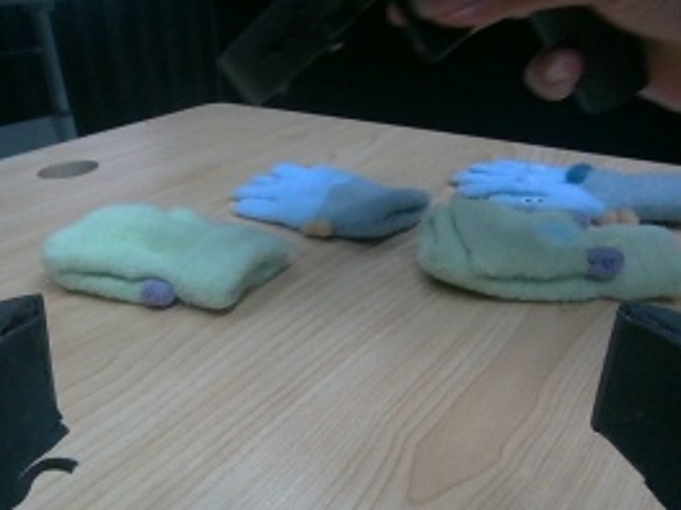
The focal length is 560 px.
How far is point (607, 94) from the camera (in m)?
0.21
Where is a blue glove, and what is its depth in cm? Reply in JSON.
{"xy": [314, 200], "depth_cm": 34.1}
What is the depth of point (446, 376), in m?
0.21
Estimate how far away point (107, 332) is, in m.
0.25
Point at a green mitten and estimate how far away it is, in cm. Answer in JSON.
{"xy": [148, 255], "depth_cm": 27.2}
